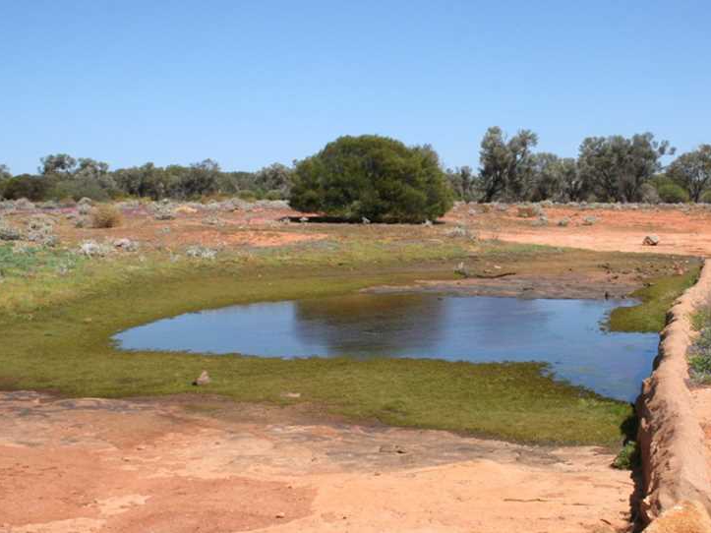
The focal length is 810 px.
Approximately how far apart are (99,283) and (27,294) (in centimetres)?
332

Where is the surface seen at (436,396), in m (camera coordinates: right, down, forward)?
(1.27, 2.05, 12.70)

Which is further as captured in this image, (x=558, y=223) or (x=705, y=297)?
(x=558, y=223)

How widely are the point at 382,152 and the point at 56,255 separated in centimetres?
2308

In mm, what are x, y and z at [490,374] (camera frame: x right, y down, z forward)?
(2377, 1900, 14221)

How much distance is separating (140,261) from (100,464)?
66.0 ft

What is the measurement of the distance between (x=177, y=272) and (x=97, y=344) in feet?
34.6

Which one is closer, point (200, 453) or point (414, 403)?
point (200, 453)

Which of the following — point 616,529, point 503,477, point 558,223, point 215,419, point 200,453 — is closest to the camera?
point 616,529

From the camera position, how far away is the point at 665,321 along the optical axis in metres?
17.9

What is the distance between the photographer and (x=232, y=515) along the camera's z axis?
7439 millimetres

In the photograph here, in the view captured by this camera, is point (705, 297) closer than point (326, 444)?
No

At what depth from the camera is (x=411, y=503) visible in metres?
7.60

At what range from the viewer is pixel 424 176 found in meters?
47.9

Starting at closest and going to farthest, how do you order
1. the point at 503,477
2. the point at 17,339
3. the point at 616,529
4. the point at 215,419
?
the point at 616,529
the point at 503,477
the point at 215,419
the point at 17,339

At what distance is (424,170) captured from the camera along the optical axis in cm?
4795

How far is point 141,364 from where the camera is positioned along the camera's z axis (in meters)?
15.4

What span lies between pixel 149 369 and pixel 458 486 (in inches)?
331

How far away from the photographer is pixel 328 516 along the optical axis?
7.36 meters

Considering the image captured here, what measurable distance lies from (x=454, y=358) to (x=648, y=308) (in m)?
7.32

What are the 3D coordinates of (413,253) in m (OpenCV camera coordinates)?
(2.56, -0.59, 35.57)

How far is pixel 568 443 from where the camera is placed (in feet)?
33.5

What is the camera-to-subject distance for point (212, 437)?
34.6ft
